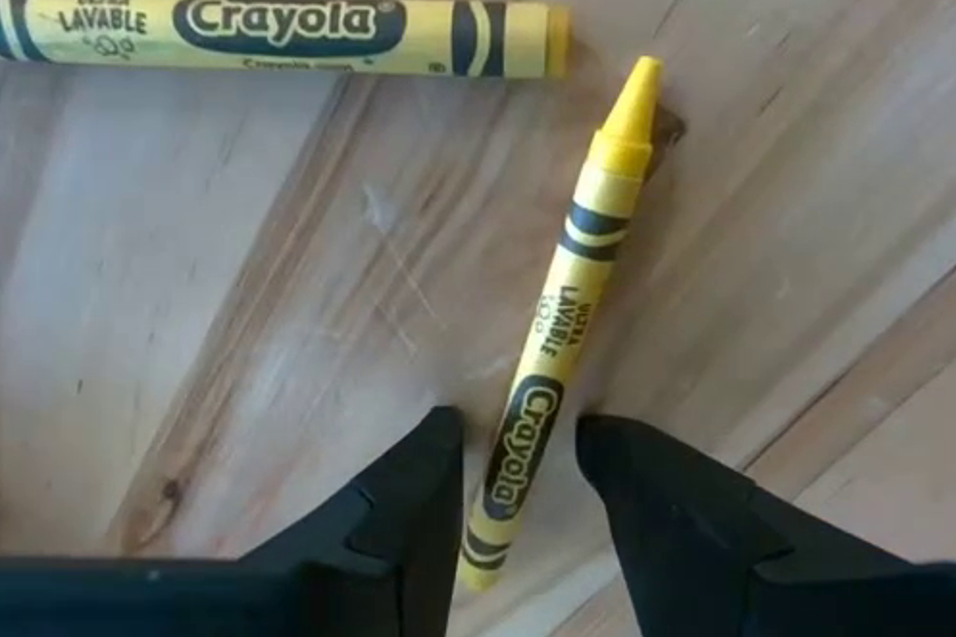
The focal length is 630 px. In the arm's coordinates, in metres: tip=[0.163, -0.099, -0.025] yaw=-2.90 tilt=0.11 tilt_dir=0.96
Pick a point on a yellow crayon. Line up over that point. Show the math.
Yellow crayon: pixel (554, 333)
Where the gripper would land: (544, 438)
Offset right in the picture ≈ 0.000 m
Offset up in the picture ≈ 0.027 m
Picture right, in the arm's axes = (cos(yaw), sin(yaw)) = (cos(-2.90), sin(-2.90)) = (-0.971, -0.239)
Picture up, in the arm's axes = (-sin(yaw), cos(yaw)) = (0.239, -0.971)
Move = offset right * picture right + offset up * picture up = 0.000 * (-0.971, -0.239) + 0.027 * (0.239, -0.971) = (0.006, -0.026) m
New position = tip + move = (0.163, -0.099) + (0.006, -0.026) = (0.169, -0.125) m
Length of the move = sqrt(0.006^2 + (-0.026)^2) = 0.027 m
Lined up before the move (within 0.02 m)? 0.027 >= 0.02, so no
